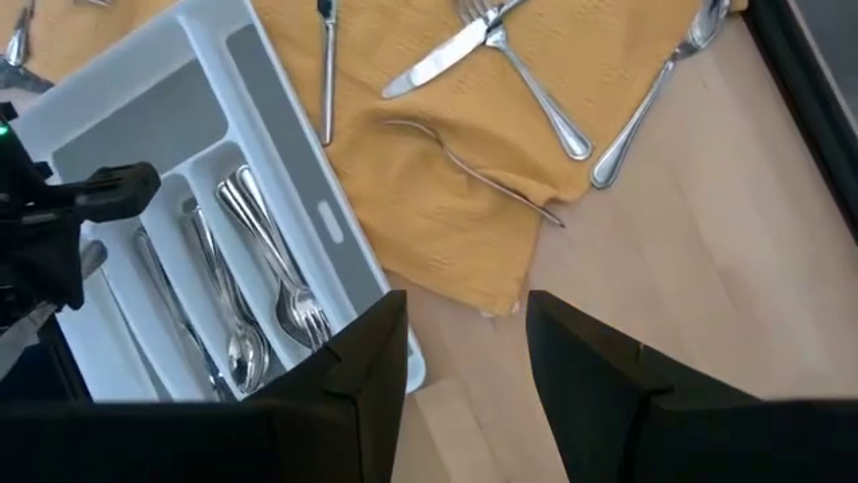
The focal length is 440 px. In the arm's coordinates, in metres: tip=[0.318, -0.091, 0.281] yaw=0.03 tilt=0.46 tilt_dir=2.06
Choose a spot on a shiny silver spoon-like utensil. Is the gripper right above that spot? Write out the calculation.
Shiny silver spoon-like utensil: pixel (707, 22)
Spot straight below the gripper: (509, 276)
Error right in the image ≈ 0.159 m
Error up in the image ≈ 0.206 m
Image right, in the arm's axes = (cos(yaw), sin(yaw)) = (cos(0.03), sin(0.03)) = (1.000, 0.030)
Image up, in the arm's axes = (-sin(yaw), cos(yaw)) = (-0.030, 1.000)
Move = error right × image right + error up × image up = 0.159 × (1.000, 0.030) + 0.206 × (-0.030, 1.000) = (0.153, 0.211) m
Goal = tip + move = (0.318, -0.091) + (0.153, 0.211) = (0.471, 0.120) m
Length of the move = √(0.153² + 0.211²) = 0.261 m
Lined up (within 0.02 m)? 0.261 ≥ 0.02, so no
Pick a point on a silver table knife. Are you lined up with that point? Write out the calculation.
Silver table knife: pixel (469, 39)
Spot straight below the gripper: (509, 276)
Error right in the image ≈ -0.032 m
Error up in the image ≈ 0.207 m
Image right, in the arm's axes = (cos(yaw), sin(yaw)) = (cos(0.03), sin(0.03)) = (1.000, 0.030)
Image up, in the arm's axes = (-sin(yaw), cos(yaw)) = (-0.030, 1.000)
Move = error right × image right + error up × image up = -0.032 × (1.000, 0.030) + 0.207 × (-0.030, 1.000) = (-0.038, 0.206) m
Goal = tip + move = (0.318, -0.091) + (-0.038, 0.206) = (0.280, 0.115) m
Length of the move = √((-0.038)² + 0.206²) = 0.209 m
Lined up (within 0.02 m)? 0.209 ≥ 0.02, so no
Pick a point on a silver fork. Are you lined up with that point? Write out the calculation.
Silver fork: pixel (496, 39)
Spot straight below the gripper: (509, 276)
Error right in the image ≈ -0.009 m
Error up in the image ≈ 0.205 m
Image right, in the arm's axes = (cos(yaw), sin(yaw)) = (cos(0.03), sin(0.03)) = (1.000, 0.030)
Image up, in the arm's axes = (-sin(yaw), cos(yaw)) = (-0.030, 1.000)
Move = error right × image right + error up × image up = -0.009 × (1.000, 0.030) + 0.205 × (-0.030, 1.000) = (-0.015, 0.205) m
Goal = tip + move = (0.318, -0.091) + (-0.015, 0.205) = (0.303, 0.114) m
Length of the move = √((-0.015)² + 0.205²) = 0.206 m
Lined up (within 0.02 m)? 0.206 ≥ 0.02, so no
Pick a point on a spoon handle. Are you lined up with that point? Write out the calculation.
Spoon handle: pixel (606, 169)
Spot straight below the gripper: (509, 276)
Error right in the image ≈ 0.082 m
Error up in the image ≈ 0.091 m
Image right, in the arm's axes = (cos(yaw), sin(yaw)) = (cos(0.03), sin(0.03)) = (1.000, 0.030)
Image up, in the arm's axes = (-sin(yaw), cos(yaw)) = (-0.030, 1.000)
Move = error right × image right + error up × image up = 0.082 × (1.000, 0.030) + 0.091 × (-0.030, 1.000) = (0.079, 0.093) m
Goal = tip + move = (0.318, -0.091) + (0.079, 0.093) = (0.397, 0.002) m
Length of the move = √(0.079² + 0.093²) = 0.122 m
Lined up (within 0.02 m)? 0.122 ≥ 0.02, so no
